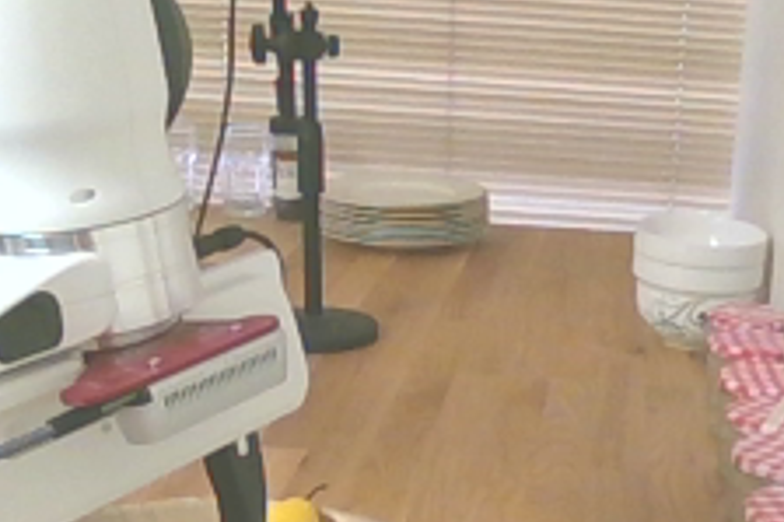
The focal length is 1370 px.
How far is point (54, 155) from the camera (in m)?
0.537
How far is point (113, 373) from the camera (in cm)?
59.3
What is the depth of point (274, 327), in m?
0.658
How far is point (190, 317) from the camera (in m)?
0.617
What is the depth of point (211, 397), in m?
0.634
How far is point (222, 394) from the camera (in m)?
0.639
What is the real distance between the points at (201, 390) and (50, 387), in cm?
7.9
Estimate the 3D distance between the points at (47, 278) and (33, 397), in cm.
5.3
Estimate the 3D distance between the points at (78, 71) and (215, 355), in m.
0.154
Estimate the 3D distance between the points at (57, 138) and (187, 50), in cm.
15.2
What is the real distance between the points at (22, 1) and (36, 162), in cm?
6.1
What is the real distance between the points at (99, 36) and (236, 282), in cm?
14.1
